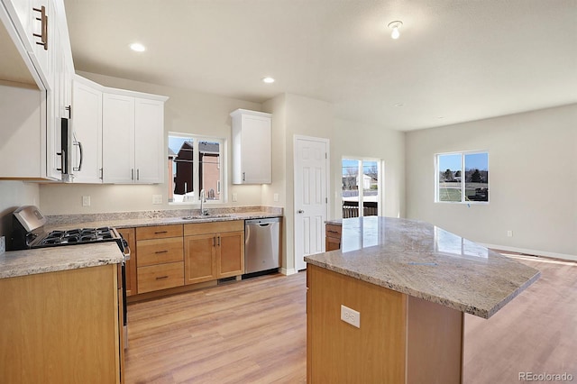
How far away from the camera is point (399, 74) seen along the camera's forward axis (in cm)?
362

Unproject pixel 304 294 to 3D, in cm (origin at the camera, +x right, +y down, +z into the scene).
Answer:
(19, 123, 354)

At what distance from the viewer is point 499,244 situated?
5.82m

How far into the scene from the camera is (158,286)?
3365 mm

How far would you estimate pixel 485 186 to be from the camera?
6.07 m

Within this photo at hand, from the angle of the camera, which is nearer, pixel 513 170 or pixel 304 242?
pixel 304 242

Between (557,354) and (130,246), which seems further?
(130,246)

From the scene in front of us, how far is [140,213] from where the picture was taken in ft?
12.5

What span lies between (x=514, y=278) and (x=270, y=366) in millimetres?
1649

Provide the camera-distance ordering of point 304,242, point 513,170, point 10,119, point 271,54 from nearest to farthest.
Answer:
point 10,119
point 271,54
point 304,242
point 513,170

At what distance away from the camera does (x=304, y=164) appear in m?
4.52

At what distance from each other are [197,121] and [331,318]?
354 cm

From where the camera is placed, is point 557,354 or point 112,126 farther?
point 112,126

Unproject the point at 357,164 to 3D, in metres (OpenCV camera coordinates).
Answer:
(1.53, -0.61, 6.57)

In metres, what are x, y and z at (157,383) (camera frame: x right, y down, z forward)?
(-0.86, 1.26, 1.94)

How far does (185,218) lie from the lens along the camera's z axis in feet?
12.5

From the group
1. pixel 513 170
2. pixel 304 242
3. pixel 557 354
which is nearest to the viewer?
pixel 557 354

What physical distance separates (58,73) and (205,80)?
85.7 inches

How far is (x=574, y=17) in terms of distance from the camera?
242 cm

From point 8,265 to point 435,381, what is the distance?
2.20 metres

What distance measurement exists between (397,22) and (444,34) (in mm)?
548

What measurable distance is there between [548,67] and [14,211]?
534 centimetres

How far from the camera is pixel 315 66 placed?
3.38m
